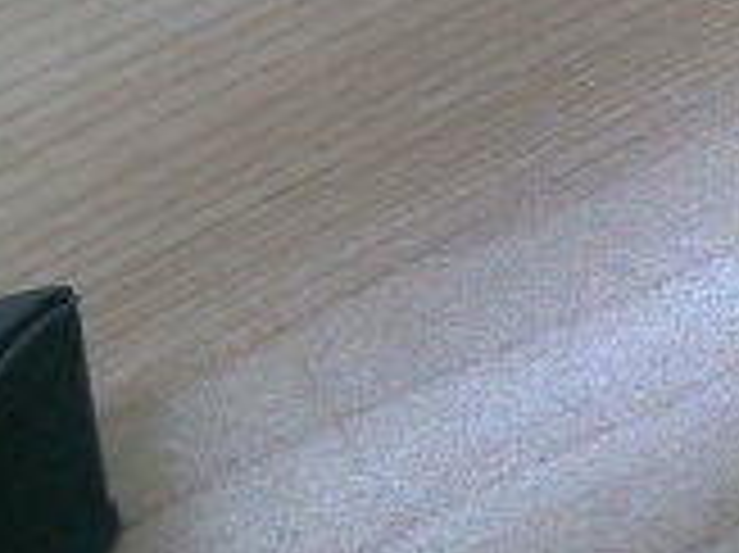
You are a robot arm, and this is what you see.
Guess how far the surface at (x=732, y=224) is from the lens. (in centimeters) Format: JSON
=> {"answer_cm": 10.7}
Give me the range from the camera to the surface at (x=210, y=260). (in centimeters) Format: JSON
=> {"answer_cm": 11.1}
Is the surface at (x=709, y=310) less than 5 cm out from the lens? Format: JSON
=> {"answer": false}
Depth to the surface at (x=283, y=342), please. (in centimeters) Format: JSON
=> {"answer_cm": 10.6}
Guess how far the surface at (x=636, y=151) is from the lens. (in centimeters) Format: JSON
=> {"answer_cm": 11.2}
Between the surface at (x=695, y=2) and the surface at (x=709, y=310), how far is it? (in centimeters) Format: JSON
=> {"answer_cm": 4.2}
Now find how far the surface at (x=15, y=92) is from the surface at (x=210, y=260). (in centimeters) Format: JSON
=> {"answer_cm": 3.4}
